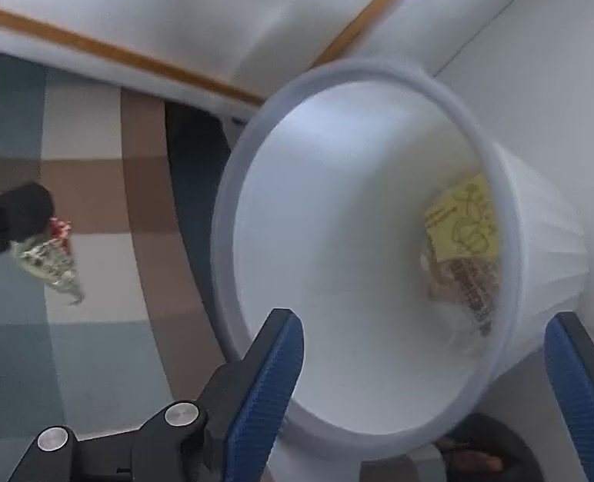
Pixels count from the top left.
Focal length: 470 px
Prompt: What's the range from the camera to the spot at pixel (96,420)? A rough figure will do.
Response: 0.22 m

Prompt: Please compute the straight-line distance between the spot at pixel (458,438) and the spot at pixel (547,36). A rough figure will do.
Response: 0.37 m

Prompt: How much distance separates the camera from the spot at pixel (365,185)? A rough figure will do.
Response: 0.34 m

Prompt: I'd like the distance from the camera to the spot at pixel (527,132). A rough figure will do.
Response: 0.36 m

Prompt: What is the depth value of the spot at pixel (547,36)? A rough figure will do.
Response: 0.35 m

